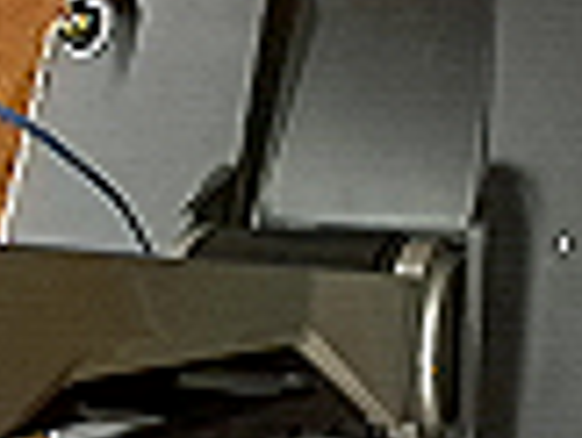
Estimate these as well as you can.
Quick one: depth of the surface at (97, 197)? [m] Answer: 0.566m
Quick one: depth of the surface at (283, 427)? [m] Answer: 0.254m
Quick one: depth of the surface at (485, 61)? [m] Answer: 0.463m
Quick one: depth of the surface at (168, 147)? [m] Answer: 0.544m
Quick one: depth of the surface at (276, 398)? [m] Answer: 0.259m
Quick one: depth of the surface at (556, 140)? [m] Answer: 0.396m
